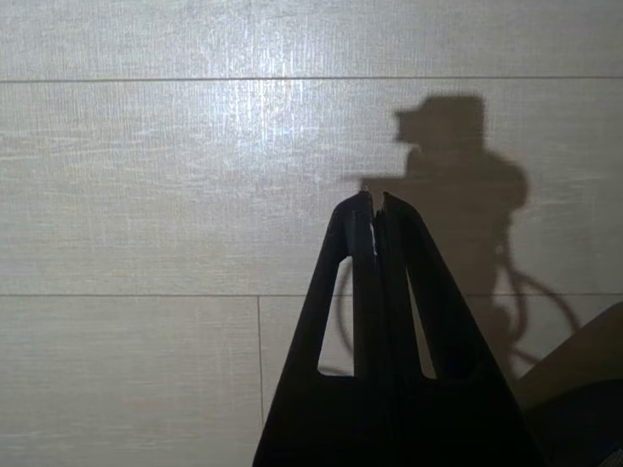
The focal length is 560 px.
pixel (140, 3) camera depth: 46 centimetres
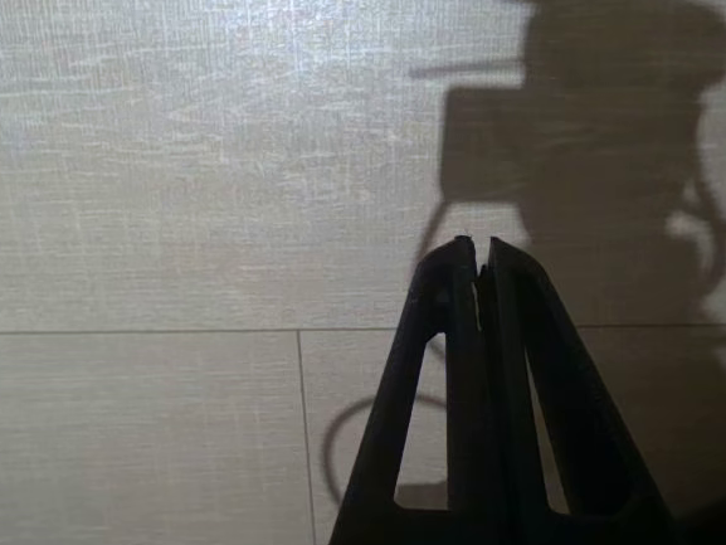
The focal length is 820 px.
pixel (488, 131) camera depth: 42 centimetres
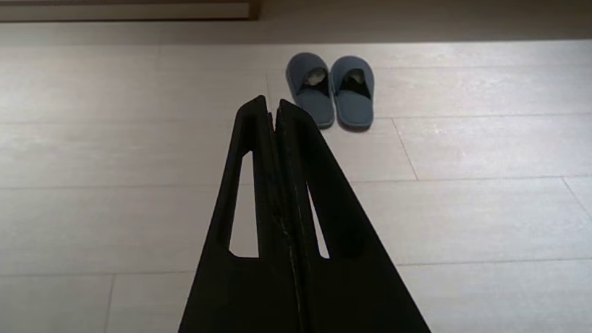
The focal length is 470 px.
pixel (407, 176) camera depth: 102 centimetres
